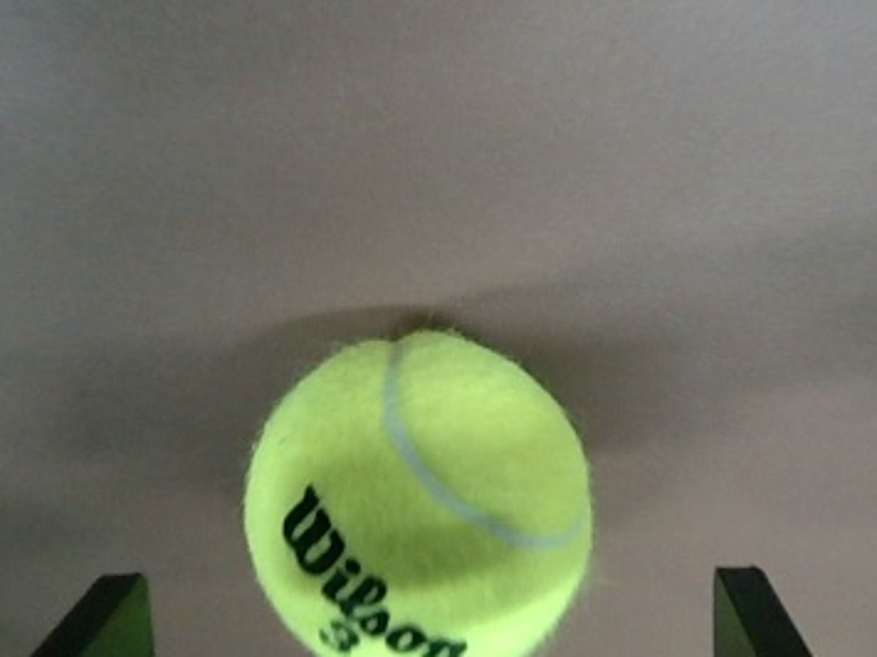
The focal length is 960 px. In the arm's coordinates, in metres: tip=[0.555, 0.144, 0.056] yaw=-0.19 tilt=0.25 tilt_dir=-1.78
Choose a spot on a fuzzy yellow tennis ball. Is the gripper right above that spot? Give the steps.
Fuzzy yellow tennis ball: pixel (421, 512)
Going straight down, the gripper lands at: (434, 588)
Offset right in the picture ~ -0.002 m
Offset up in the picture ~ 0.014 m
Picture right, in the arm's axes = (cos(yaw), sin(yaw)) = (cos(-0.19), sin(-0.19)) = (0.982, -0.189)
Picture up, in the arm's axes = (-sin(yaw), cos(yaw)) = (0.189, 0.982)
Move = offset right * picture right + offset up * picture up = -0.002 * (0.982, -0.189) + 0.014 * (0.189, 0.982) = (0.001, 0.014) m
New position = tip + move = (0.555, 0.144) + (0.001, 0.014) = (0.556, 0.158) m
Length of the move = sqrt(0.001**2 + 0.014**2) = 0.014 m
Lined up (within 0.02 m)? 0.014 < 0.02, so yes
